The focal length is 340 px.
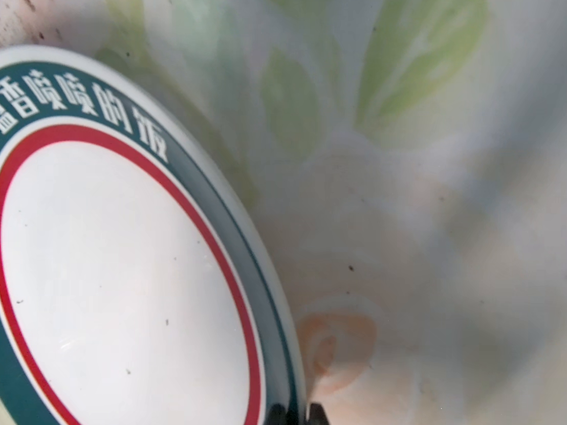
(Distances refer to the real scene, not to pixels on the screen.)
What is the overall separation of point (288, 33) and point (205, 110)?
0.107 ft

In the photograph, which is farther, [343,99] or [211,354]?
[211,354]

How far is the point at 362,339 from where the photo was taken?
0.099 metres

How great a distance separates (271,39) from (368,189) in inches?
1.75

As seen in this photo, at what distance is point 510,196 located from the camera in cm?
7.6

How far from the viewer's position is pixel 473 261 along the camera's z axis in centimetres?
8.2

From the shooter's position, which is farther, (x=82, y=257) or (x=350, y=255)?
(x=82, y=257)

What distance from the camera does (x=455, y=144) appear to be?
78mm

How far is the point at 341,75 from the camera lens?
0.281ft

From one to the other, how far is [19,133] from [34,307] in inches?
3.10

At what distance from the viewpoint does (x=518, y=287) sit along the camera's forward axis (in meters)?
0.079

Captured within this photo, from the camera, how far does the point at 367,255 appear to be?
0.305 ft

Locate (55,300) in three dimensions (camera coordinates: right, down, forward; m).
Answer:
(-0.104, 0.038, 0.158)

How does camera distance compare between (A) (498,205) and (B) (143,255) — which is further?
(B) (143,255)

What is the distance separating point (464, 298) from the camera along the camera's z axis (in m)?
0.084

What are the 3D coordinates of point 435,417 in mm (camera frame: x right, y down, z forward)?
(43, 54, 95)

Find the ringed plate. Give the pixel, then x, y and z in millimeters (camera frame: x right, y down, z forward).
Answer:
(120, 301), at (-66, 34, 140)

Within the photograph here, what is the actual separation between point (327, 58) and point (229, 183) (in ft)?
0.142
